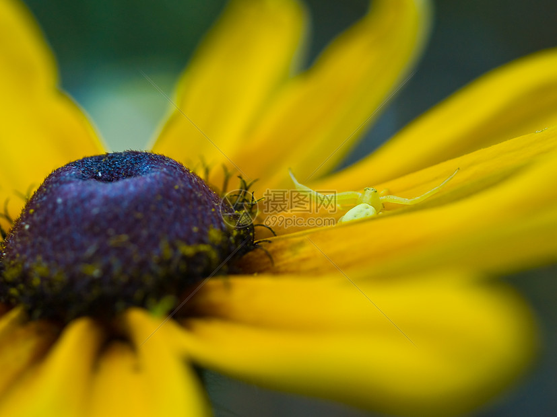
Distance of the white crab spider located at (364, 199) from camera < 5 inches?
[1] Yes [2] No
1
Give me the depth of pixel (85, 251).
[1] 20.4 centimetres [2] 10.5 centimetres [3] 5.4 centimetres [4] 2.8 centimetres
3
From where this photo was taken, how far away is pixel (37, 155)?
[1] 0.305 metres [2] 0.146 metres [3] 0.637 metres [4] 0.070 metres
4
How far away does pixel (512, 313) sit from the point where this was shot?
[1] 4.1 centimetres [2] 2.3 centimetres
1
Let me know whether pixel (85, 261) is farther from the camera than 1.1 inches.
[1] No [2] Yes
2
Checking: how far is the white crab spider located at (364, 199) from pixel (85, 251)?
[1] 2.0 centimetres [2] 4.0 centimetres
1
